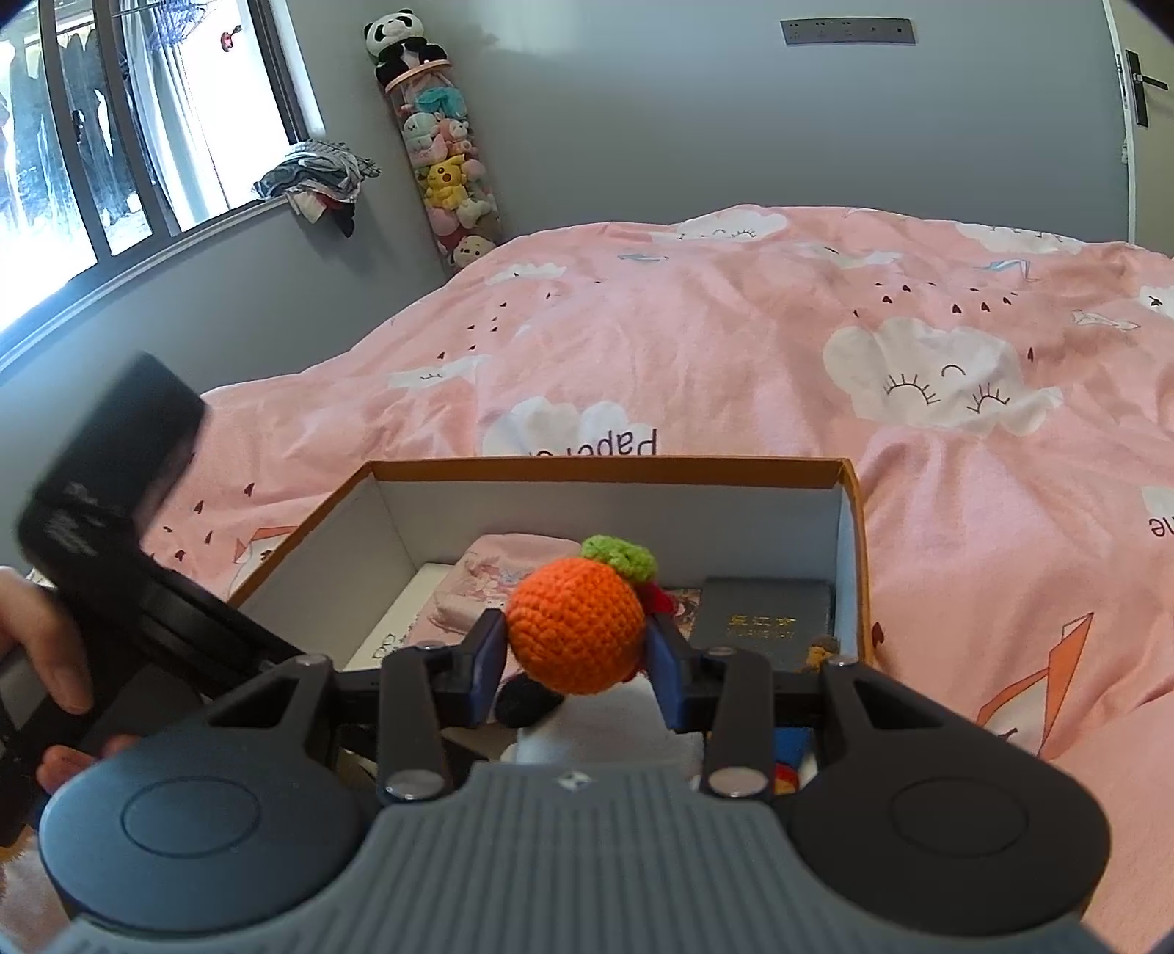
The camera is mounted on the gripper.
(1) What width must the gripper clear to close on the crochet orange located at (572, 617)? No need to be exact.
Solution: around 3 cm
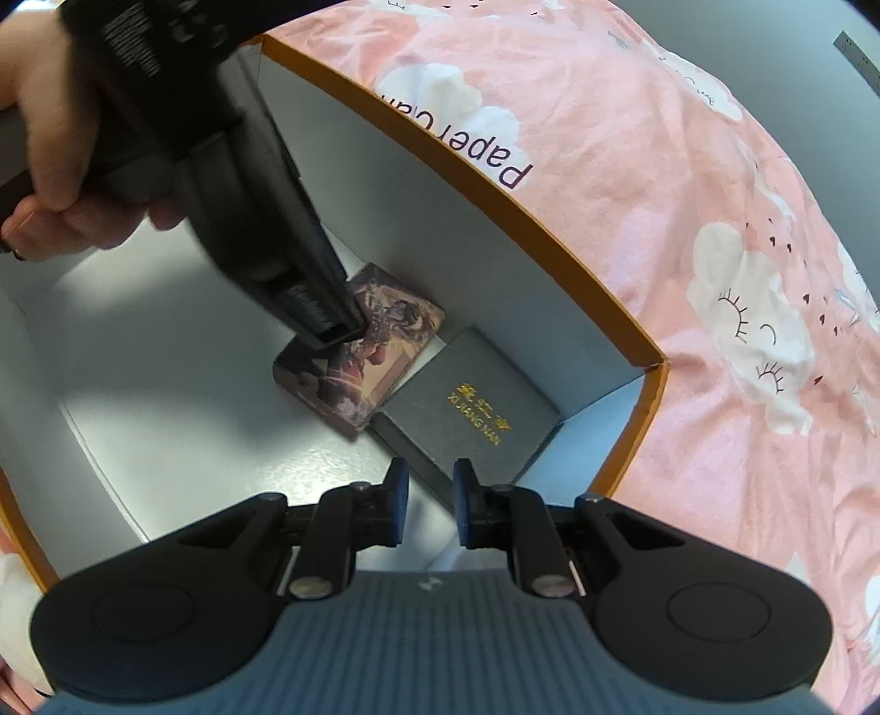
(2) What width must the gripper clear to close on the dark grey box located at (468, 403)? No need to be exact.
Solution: around 8 cm
